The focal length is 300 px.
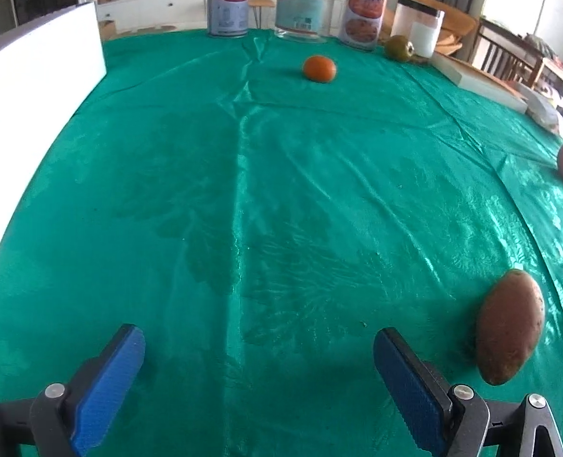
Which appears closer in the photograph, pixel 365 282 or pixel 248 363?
pixel 248 363

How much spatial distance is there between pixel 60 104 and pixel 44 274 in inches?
6.55

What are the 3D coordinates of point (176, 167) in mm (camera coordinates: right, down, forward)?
(-65, -39, 176)

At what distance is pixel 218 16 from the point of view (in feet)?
1.155

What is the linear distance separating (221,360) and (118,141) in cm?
17.3

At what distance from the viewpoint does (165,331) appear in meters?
0.112

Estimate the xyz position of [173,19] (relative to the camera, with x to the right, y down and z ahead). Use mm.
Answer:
(-886, -1849, 1992)

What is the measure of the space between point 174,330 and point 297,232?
0.078 m

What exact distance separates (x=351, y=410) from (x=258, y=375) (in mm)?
41

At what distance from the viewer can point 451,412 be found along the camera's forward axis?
2.44 inches

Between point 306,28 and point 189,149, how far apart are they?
0.328 meters

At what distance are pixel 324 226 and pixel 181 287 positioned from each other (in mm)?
80

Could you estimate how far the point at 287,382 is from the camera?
0.106 metres

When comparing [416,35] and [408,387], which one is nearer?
[408,387]

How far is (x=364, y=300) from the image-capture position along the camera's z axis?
13.3cm

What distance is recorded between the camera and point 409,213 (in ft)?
0.576

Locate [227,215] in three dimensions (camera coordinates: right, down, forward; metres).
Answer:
(-0.028, -0.007, 0.156)

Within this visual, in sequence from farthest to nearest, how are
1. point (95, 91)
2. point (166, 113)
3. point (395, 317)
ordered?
point (95, 91) → point (166, 113) → point (395, 317)

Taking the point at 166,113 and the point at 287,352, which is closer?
the point at 287,352

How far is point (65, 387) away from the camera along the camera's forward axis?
0.059m

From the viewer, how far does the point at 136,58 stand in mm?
311

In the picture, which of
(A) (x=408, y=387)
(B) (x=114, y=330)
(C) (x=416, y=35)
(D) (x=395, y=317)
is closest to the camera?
(A) (x=408, y=387)

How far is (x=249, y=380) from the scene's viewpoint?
10.4 centimetres
